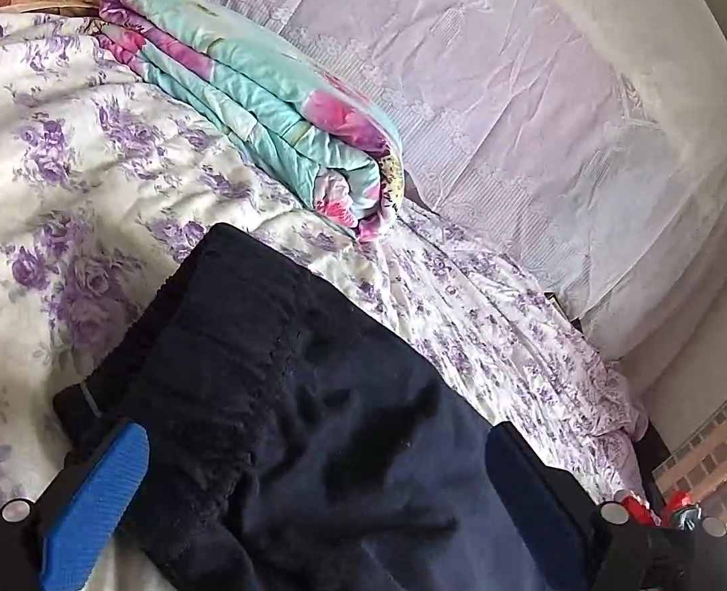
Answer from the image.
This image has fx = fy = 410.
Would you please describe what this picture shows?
A gripper with blue-padded jaws is over a dark garment with an elastic waistband on a white and purple floral sheet, with a folded, colorful floral quilt and pale hanging fabric behind it.
Which is the more faraway one, point (226, 516) or the rolled quilt at pixel (252, 100)?
The rolled quilt at pixel (252, 100)
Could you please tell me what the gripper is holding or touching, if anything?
The gripper's open jaws are positioned over a dark piece of clothing with an elastic waistband, but it does not clearly appear to be gripping it.
